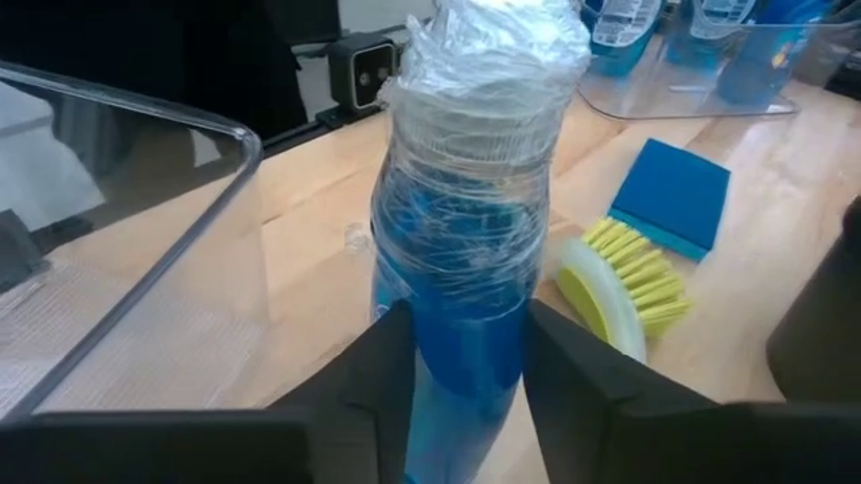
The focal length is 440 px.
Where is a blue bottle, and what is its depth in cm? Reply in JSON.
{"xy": [463, 230], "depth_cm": 9.3}
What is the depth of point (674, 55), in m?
0.363
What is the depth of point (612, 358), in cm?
7.3
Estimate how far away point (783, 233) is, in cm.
29.2
